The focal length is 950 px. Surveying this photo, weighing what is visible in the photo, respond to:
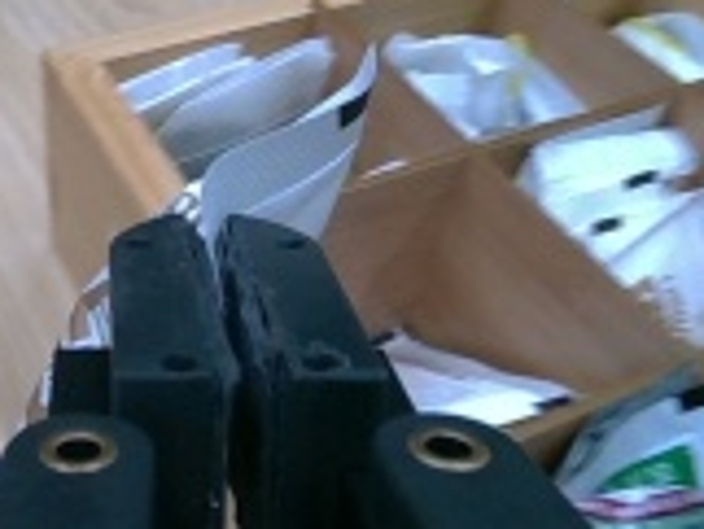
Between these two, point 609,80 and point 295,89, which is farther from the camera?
point 609,80

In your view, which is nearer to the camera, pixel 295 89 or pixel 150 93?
pixel 150 93

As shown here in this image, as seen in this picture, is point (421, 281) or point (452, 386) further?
point (421, 281)

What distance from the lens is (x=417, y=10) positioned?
29.8 cm

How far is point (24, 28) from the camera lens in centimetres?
37.1

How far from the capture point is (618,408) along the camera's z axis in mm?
191

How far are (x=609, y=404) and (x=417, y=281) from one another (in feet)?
0.274

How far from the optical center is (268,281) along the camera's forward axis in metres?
0.094

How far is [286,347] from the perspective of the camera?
82 millimetres

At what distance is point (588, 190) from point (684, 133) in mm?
41

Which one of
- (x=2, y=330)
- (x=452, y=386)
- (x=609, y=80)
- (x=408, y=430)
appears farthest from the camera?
(x=609, y=80)

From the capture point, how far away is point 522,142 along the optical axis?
0.247m

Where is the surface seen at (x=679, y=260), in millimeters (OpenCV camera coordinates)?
(77, -1, 255)

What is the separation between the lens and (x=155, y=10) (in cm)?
39.4

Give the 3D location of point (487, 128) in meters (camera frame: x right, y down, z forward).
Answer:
(0.037, -0.040, 0.290)

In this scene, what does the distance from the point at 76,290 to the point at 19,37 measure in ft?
0.463

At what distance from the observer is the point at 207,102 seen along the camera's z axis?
24.9 cm

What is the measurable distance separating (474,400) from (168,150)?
3.96 inches

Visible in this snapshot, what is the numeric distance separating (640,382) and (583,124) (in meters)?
0.084

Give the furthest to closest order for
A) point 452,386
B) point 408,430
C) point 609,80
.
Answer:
point 609,80
point 452,386
point 408,430

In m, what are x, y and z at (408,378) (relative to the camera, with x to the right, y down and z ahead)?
(0.012, 0.027, 0.242)

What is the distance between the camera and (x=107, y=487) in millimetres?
64

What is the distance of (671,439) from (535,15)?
0.155m
